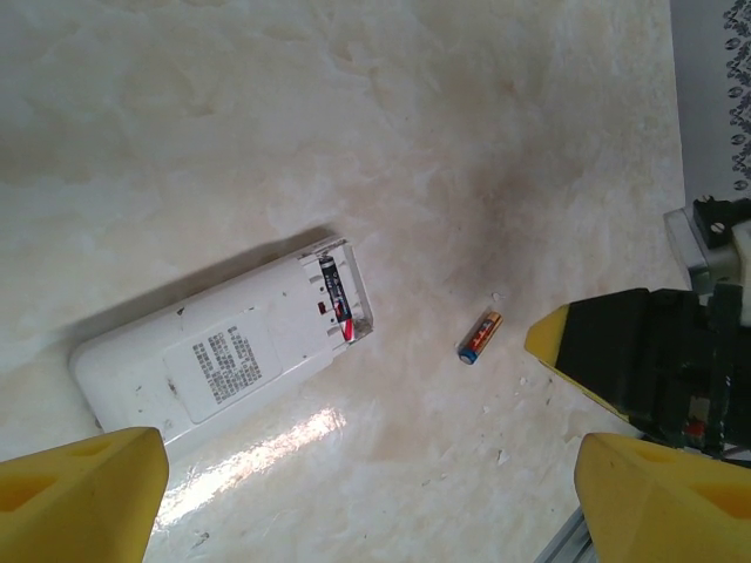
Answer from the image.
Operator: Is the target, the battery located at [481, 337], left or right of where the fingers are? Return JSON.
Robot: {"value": "right"}
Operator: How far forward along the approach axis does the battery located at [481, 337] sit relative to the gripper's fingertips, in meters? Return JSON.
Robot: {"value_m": 0.190}
